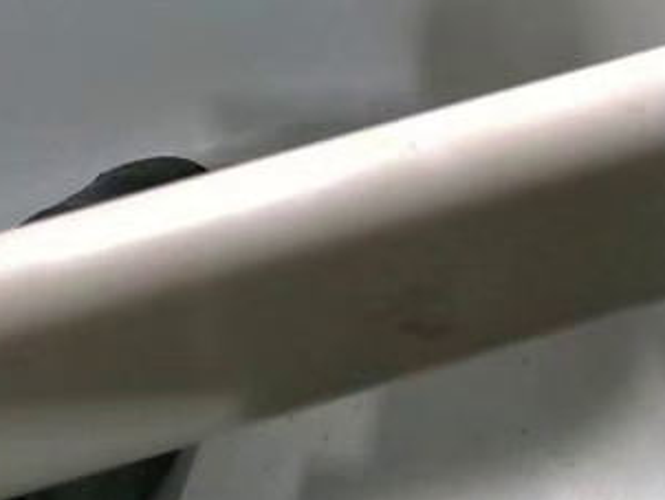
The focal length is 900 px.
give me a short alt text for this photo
blurry close-up of a pale slanted bar
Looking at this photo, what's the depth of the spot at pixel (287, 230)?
Depth: 51 millimeters.
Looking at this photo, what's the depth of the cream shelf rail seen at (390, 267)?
Its depth is about 53 millimeters.
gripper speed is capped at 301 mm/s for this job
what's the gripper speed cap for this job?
301 mm/s
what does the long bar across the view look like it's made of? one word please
metal
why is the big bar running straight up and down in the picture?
it isn't vertical, it slants across the view, rising toward the right.
